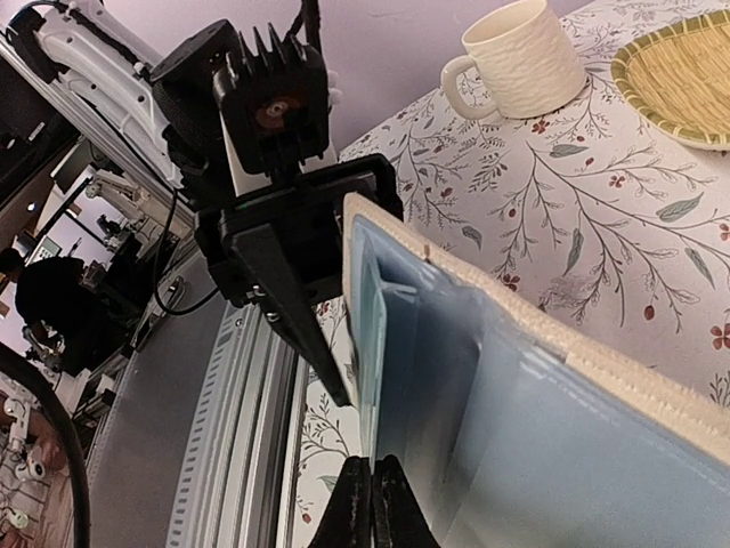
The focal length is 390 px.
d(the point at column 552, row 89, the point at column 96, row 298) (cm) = 333
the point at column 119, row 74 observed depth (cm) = 23
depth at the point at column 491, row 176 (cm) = 31
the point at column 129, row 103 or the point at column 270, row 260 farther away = point at column 129, row 103
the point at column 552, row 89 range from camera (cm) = 28
